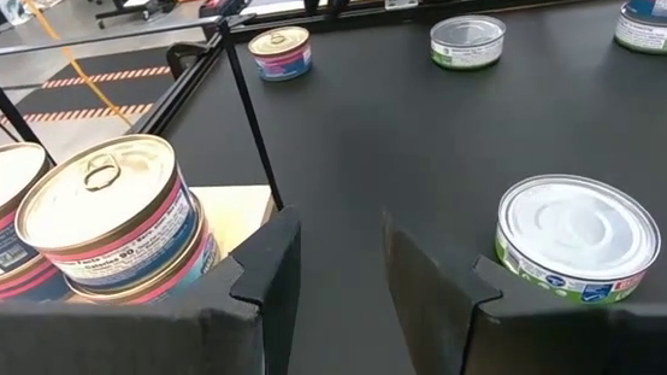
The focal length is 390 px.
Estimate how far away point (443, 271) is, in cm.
6.9
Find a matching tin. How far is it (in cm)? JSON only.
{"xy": [579, 236], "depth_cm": 23.8}
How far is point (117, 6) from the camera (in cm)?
373.7
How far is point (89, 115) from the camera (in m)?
2.506
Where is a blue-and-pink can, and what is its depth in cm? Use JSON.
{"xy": [279, 48], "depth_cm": 52.8}
